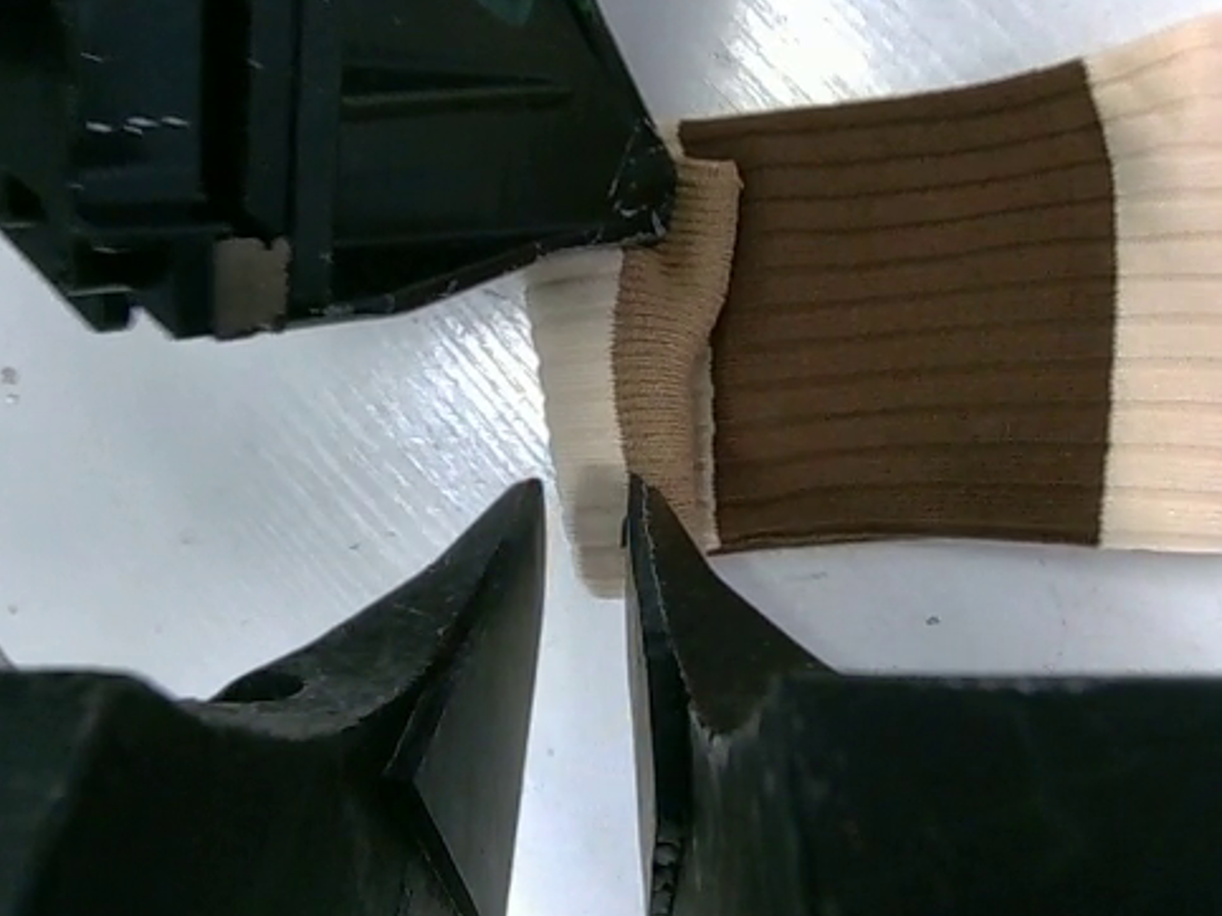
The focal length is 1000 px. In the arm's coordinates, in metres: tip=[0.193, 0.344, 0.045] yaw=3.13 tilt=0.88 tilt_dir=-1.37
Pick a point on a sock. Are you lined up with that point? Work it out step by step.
Sock: at (1084, 302)
Where the gripper would land if lowered vertically: (634, 484)
Gap right in the image ≈ 0.075 m
Gap up in the image ≈ 0.032 m
Image right, in the arm's axes = (cos(yaw), sin(yaw)) = (cos(3.13), sin(3.13)) = (-1.000, 0.012)
Image up, in the arm's axes = (-sin(yaw), cos(yaw)) = (-0.012, -1.000)
Move = gap right × image right + gap up × image up = 0.075 × (-1.000, 0.012) + 0.032 × (-0.012, -1.000) = (-0.075, -0.031) m
New position = tip + move = (0.193, 0.344) + (-0.075, -0.031) = (0.118, 0.313) m
Distance to move = √((-0.075)² + (-0.031)²) = 0.081 m
Lined up (within 0.02 m)? 0.081 ≥ 0.02, so no
